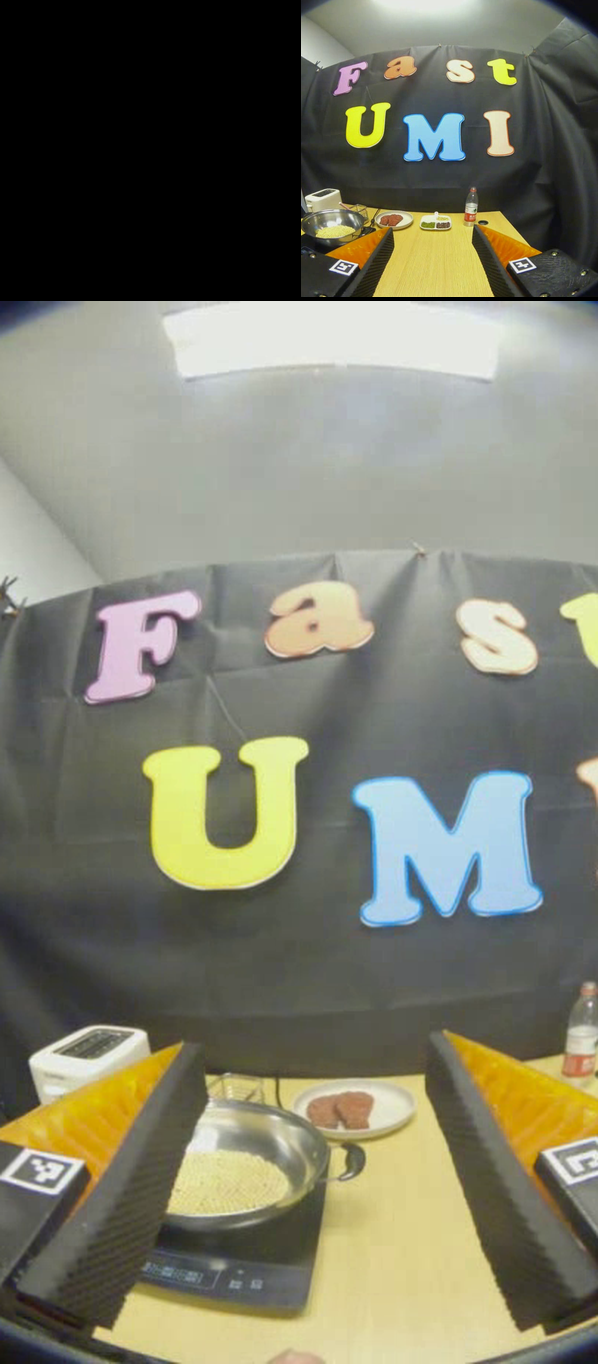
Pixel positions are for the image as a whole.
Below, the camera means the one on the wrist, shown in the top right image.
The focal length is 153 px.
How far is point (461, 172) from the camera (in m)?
0.89
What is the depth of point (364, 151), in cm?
93.5
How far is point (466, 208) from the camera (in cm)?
73.6
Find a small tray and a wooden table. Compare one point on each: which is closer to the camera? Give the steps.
Small tray: pixel (435, 222), depth ≈ 75.9 cm
Wooden table: pixel (435, 271), depth ≈ 38.9 cm
Compare the depths: 38.9 < 75.9
Closer to the camera: wooden table
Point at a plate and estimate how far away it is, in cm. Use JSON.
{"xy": [393, 219], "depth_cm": 75.8}
